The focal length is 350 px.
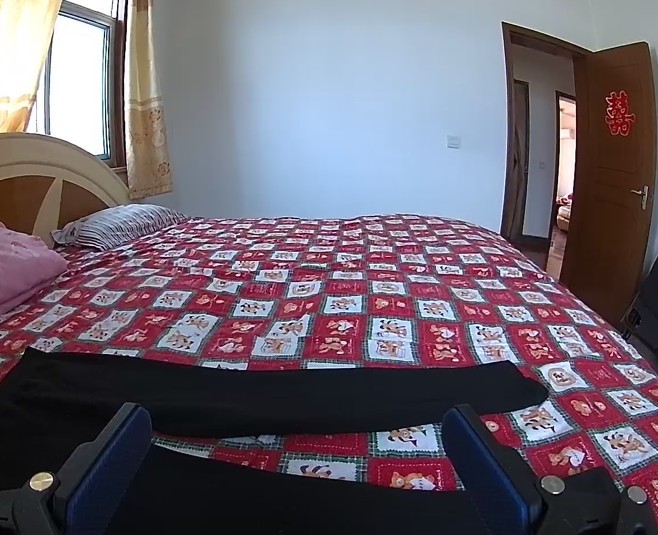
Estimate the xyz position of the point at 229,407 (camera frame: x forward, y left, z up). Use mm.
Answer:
(400, 121, -173)

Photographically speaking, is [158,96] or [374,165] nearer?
[158,96]

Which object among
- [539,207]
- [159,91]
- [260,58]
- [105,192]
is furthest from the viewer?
[539,207]

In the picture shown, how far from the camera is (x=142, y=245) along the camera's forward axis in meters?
1.196

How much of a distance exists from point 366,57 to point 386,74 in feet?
0.624

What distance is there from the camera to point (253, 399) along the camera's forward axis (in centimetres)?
42.5

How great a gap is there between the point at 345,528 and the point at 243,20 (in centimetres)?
284.2

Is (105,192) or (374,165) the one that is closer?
(105,192)

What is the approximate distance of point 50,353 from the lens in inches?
18.54

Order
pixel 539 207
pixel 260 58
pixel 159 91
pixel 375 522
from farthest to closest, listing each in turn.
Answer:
pixel 539 207 → pixel 260 58 → pixel 159 91 → pixel 375 522

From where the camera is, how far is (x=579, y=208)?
7.983ft

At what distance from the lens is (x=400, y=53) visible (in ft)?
7.048

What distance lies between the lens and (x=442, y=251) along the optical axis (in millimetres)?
1129

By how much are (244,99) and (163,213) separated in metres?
1.222

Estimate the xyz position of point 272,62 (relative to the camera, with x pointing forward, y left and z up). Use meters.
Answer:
(2.208, 0.364, 1.480)

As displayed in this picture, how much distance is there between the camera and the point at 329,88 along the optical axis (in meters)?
2.262

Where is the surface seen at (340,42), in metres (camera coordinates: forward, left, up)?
(2.150, -0.118, 1.605)

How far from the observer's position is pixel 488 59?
6.866ft

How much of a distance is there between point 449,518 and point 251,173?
8.157 feet

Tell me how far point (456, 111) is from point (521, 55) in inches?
92.03

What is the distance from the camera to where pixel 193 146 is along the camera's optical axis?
2405 millimetres

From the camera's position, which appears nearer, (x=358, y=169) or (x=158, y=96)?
(x=158, y=96)

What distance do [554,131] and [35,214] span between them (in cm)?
501.5
